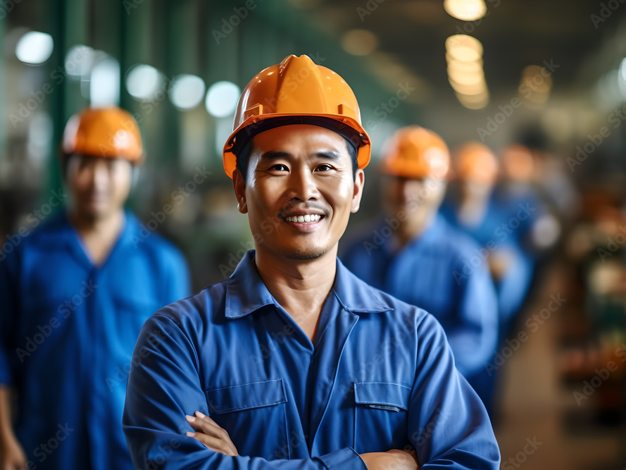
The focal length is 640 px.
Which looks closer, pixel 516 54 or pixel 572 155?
pixel 516 54

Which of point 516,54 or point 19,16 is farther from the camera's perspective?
point 516,54

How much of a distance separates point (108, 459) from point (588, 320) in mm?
7367

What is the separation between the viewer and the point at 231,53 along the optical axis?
23.9 ft

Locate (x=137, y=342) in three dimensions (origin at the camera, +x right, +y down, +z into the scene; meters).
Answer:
(-0.39, 0.24, 1.42)

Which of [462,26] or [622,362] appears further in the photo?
[462,26]

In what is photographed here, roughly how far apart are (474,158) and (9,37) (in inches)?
158

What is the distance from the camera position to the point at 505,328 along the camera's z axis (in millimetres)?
5245

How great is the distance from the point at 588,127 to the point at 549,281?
298cm

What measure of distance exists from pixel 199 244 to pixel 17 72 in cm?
265

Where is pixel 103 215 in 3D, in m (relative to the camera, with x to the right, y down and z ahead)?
(-0.89, -0.08, 2.72)

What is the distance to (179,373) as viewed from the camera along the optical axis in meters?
1.35

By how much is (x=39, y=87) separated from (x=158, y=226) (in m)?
1.95

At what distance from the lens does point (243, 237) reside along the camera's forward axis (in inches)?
281

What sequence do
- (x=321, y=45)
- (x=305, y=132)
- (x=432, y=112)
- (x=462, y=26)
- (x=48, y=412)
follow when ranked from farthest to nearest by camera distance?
(x=432, y=112) > (x=462, y=26) > (x=321, y=45) > (x=48, y=412) > (x=305, y=132)

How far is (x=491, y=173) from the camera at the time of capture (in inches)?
235

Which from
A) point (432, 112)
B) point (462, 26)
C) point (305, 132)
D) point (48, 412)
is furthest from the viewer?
point (432, 112)

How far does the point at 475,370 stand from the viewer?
2636mm

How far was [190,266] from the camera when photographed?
7057 mm

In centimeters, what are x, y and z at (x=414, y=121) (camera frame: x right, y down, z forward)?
(161, -180, 1007)

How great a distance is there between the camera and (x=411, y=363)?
1440 mm

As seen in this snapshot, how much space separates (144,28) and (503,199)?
409 cm

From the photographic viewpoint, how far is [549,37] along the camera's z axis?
930cm
